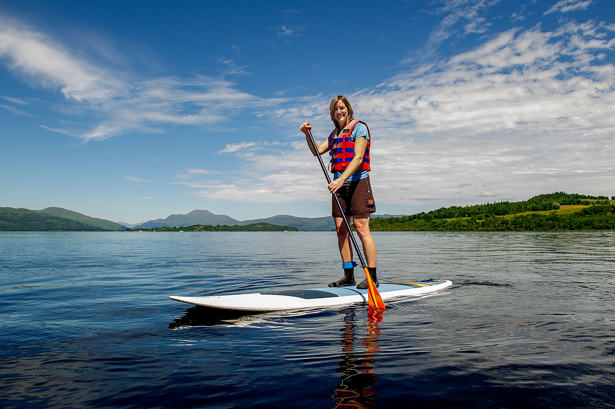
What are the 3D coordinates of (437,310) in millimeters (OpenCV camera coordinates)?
(2038, 1675, 5203)

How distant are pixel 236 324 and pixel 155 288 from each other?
4525 millimetres

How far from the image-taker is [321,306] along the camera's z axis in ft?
17.7

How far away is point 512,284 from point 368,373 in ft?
21.8

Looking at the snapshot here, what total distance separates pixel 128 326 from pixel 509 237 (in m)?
49.5

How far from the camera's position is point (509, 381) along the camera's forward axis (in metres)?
2.61

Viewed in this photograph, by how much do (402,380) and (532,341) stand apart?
1.94 m

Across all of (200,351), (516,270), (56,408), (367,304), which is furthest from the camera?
(516,270)

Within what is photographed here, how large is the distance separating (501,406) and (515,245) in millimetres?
28264

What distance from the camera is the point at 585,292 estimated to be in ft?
21.6

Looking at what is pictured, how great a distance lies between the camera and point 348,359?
312 centimetres

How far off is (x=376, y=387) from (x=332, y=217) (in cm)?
466

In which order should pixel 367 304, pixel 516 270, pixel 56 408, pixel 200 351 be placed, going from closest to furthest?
pixel 56 408 < pixel 200 351 < pixel 367 304 < pixel 516 270

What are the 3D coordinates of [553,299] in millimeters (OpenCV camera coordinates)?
(4405, 1703, 5911)

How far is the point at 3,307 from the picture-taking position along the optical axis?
5.98 meters

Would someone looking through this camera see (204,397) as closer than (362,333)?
Yes

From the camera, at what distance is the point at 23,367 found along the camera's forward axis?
3048 millimetres

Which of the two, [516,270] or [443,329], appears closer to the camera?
[443,329]

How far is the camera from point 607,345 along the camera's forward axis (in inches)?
134

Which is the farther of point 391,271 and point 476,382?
point 391,271

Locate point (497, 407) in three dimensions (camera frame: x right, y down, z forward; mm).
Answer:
(1286, 1373, 2241)

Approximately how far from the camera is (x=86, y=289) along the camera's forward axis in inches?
318

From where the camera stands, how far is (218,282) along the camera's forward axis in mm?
9159
